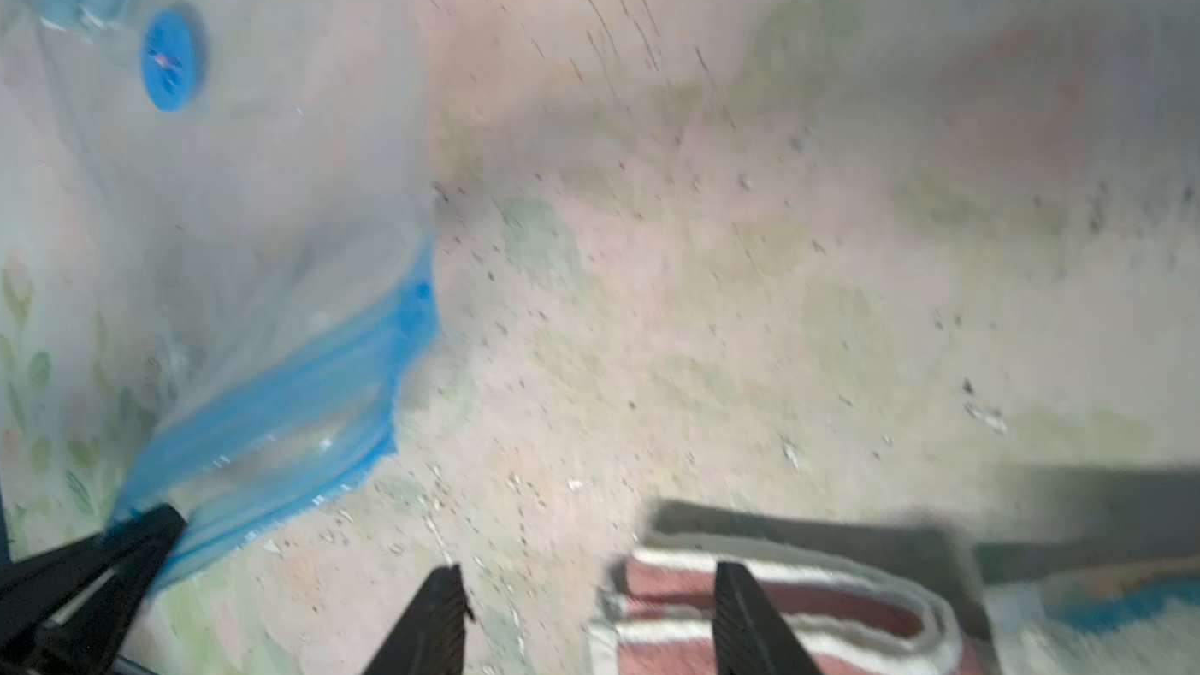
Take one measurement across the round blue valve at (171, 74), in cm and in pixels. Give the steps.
True size ≈ 5.8 cm
Opposite edges: (157, 15), (180, 108)
Size in pixels = √((180 − 157)² + (108 − 15)²) = 96 px
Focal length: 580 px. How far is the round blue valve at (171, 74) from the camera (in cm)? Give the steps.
Distance = focal length × true size ÷ size in pixels = 580 × 5.8 ÷ 96 = 35.0 cm
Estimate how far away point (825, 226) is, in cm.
19.2
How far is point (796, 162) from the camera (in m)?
0.19
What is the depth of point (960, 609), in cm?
18.2
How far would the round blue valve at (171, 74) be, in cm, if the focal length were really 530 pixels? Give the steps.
Distance = focal length × true size ÷ size in pixels = 530 × 5.8 ÷ 96 = 32.0 cm
